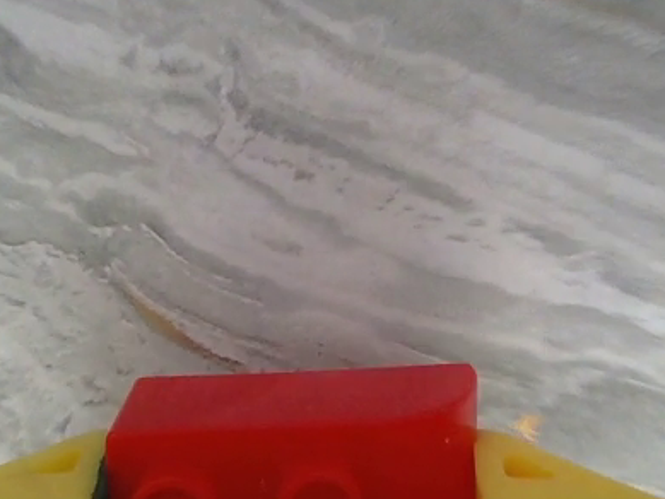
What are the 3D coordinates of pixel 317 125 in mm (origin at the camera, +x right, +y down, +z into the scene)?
(-3, -21, 110)

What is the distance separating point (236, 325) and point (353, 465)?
0.041m

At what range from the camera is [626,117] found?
11.4 cm

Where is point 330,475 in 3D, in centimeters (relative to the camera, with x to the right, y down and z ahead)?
(0.0, 2.5, 7.6)

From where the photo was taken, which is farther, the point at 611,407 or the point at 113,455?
the point at 611,407

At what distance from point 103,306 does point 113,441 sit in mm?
39

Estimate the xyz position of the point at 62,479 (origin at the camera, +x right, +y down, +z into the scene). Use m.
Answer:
(-0.031, 0.026, 0.075)

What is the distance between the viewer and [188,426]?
0.078 m

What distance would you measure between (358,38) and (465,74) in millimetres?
19

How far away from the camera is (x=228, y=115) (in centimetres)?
10.9

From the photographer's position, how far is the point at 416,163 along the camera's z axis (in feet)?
0.369

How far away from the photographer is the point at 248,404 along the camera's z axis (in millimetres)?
83

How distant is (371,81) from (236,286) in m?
0.041

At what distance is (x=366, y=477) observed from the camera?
0.079 metres

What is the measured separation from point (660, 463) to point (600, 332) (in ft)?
0.086

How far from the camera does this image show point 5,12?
0.104 metres

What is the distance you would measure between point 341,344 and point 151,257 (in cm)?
3.5

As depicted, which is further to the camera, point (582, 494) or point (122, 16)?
point (122, 16)

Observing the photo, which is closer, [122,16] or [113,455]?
[113,455]

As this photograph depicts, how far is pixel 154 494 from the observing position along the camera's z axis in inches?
2.98

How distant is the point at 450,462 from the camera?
8.1cm
